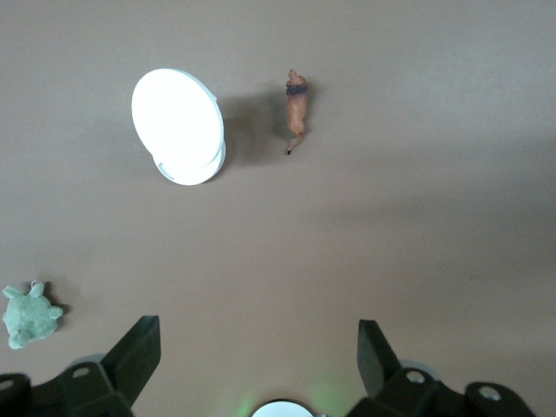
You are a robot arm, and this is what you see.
Query: Depth of pixel (250, 134) from the viewer? Tell me briefly.
Result: Its depth is about 57.9 cm.
Query: Distance from pixel (149, 105) to pixel (415, 183)? Tell me briefly.
Result: Estimated: 44.8 cm.
Query: Please report the distance between the lens and pixel (39, 52). Tell me briefly.
Result: Depth: 55.2 cm.
Query: From the camera, how far is pixel (149, 105)? Tell me briefly.
Result: I'd estimate 37.8 cm.
Query: Measure pixel (250, 134) to pixel (0, 261), straight line. Tell me briefly.
Result: Roughly 54.3 cm.
Query: Along the viewing direction, how far away is pixel (492, 335)? Tell me briefly.
Result: Close to 66.4 cm.
